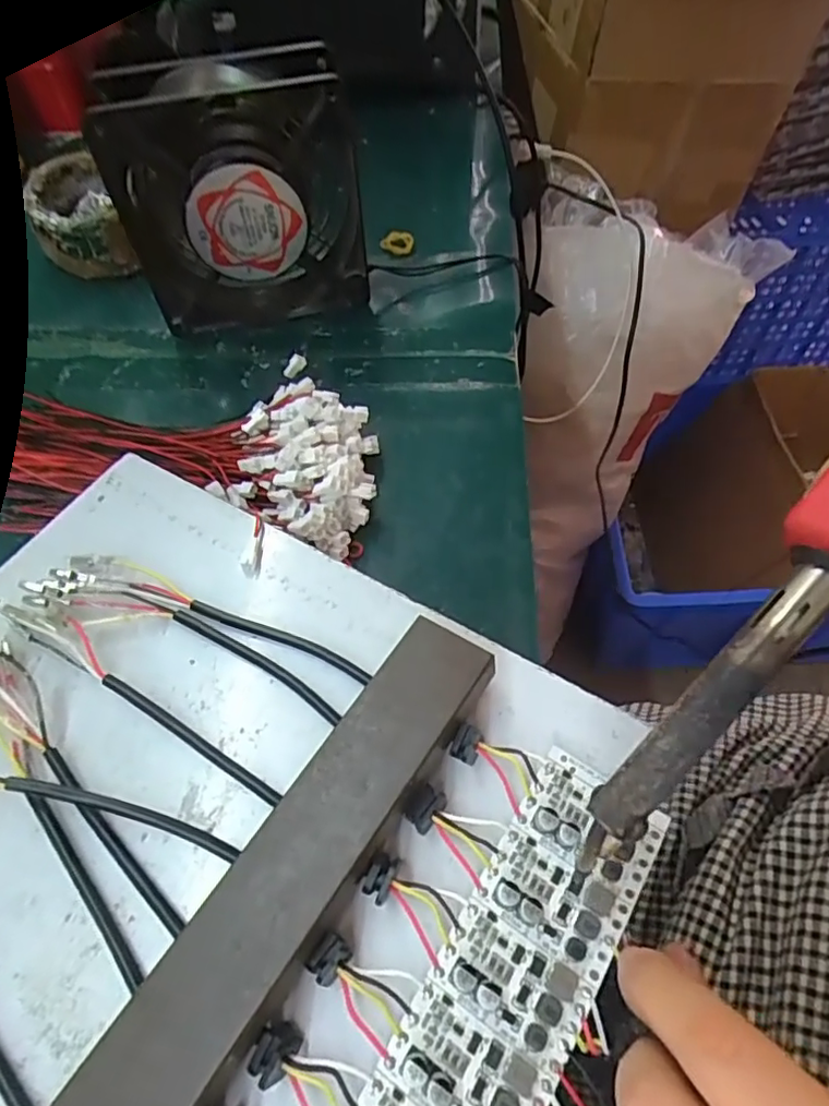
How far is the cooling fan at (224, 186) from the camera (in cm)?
33.4
